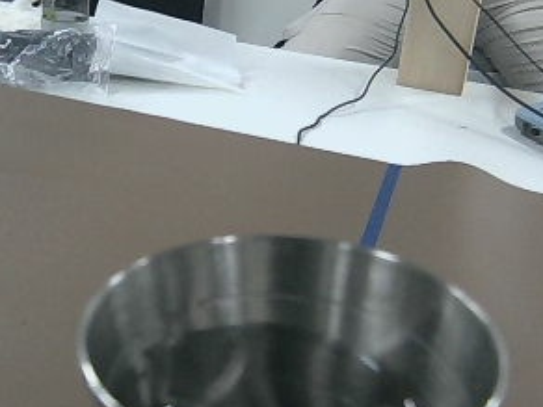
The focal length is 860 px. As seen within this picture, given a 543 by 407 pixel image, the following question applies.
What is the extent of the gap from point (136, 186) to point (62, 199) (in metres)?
0.055

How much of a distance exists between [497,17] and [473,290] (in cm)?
115.9

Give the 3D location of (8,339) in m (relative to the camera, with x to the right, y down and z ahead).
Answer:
(-0.126, 0.065, 0.411)

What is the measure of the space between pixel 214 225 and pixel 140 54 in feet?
2.046

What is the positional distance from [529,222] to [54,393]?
0.362 m

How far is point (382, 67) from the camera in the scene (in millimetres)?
1340

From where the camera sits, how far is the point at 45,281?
0.462 m

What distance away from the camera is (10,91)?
28.91 inches

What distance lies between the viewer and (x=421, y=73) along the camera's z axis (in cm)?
125.2

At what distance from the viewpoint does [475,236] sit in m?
0.579

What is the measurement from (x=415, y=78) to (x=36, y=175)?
2.581ft

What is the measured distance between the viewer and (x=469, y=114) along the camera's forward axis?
1.179m

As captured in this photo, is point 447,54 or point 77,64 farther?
point 447,54

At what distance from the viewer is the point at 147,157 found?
25.01 inches

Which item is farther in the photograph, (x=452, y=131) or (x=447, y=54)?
(x=447, y=54)

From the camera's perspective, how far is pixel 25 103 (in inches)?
27.92

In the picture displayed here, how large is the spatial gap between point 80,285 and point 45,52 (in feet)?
2.070

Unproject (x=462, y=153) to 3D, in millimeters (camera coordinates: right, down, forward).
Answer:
(223, -60, 1039)

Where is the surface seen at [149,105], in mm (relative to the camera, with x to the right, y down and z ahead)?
(-151, -122, 1058)

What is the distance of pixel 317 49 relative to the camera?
1.490m
